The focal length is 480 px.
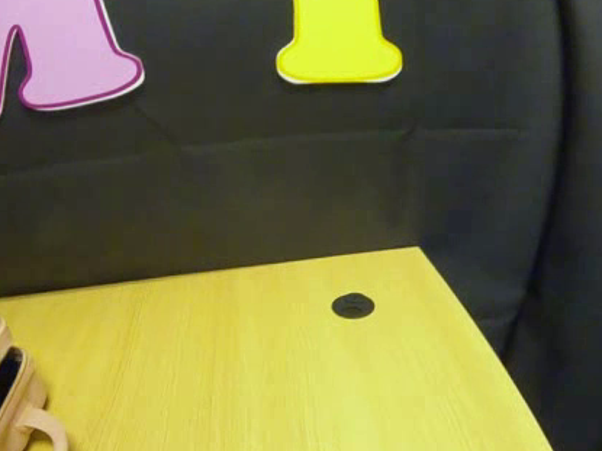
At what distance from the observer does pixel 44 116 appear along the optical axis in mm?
489

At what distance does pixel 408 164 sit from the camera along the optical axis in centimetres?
65.1

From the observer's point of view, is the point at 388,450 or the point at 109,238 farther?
the point at 109,238

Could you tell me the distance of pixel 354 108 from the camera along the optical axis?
59.2cm

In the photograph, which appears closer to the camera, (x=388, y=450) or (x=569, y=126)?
(x=388, y=450)

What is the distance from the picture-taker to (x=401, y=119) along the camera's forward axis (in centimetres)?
61.6

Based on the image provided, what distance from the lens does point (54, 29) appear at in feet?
1.438

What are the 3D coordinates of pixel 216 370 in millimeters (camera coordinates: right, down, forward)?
(-91, 184, 491)

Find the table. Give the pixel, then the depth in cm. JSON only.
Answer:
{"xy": [251, 406], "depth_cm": 43.5}

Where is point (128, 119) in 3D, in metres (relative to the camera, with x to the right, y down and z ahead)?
(-0.199, -0.152, 0.525)

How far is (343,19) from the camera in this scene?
0.532 m

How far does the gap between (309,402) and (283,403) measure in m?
0.027

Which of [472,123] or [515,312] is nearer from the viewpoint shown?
[472,123]

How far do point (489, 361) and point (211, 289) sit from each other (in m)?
0.399

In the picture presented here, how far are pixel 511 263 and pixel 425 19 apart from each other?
472 millimetres

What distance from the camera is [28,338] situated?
0.559 m

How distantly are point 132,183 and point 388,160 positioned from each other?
345 mm

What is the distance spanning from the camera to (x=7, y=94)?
45.9 centimetres
